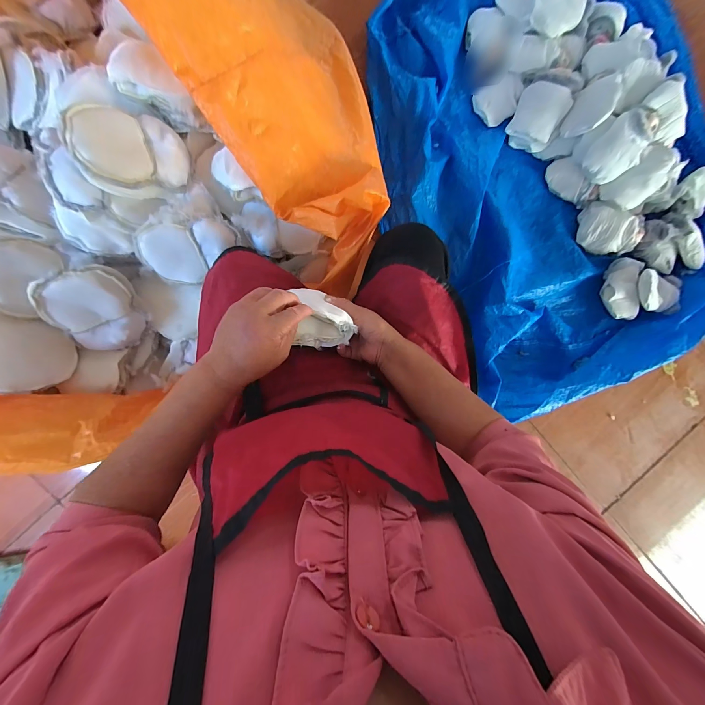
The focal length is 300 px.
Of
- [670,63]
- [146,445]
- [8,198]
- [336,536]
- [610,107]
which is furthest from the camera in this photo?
[670,63]

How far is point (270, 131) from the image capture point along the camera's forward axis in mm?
485

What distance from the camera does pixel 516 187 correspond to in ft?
2.889

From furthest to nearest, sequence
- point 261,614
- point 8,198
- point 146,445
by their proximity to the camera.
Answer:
point 8,198, point 146,445, point 261,614

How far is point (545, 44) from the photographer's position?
2.504 feet

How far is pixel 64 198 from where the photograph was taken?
0.478m

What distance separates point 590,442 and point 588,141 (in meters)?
0.881

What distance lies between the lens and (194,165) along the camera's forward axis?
1.902 feet

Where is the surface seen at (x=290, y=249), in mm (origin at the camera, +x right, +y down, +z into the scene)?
(-134, -224, 643)

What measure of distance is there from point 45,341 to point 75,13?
785 millimetres

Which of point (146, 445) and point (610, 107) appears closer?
point (146, 445)

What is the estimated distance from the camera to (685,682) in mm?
142

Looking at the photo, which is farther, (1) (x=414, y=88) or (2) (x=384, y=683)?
(1) (x=414, y=88)

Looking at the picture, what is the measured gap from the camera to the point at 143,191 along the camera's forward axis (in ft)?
1.722

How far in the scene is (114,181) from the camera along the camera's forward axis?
486mm

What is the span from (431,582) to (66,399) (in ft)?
2.289

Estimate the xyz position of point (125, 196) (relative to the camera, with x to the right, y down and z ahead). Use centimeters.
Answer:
(-39.2, -26.8, 51.0)

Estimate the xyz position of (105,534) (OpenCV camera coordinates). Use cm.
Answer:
(-22.0, 16.3, 26.4)

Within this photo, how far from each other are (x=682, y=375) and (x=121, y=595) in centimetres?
146.3

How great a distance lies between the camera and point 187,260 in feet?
1.922

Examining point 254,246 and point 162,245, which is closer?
point 162,245

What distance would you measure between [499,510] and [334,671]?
14.6 centimetres

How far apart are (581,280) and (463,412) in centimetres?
77.9
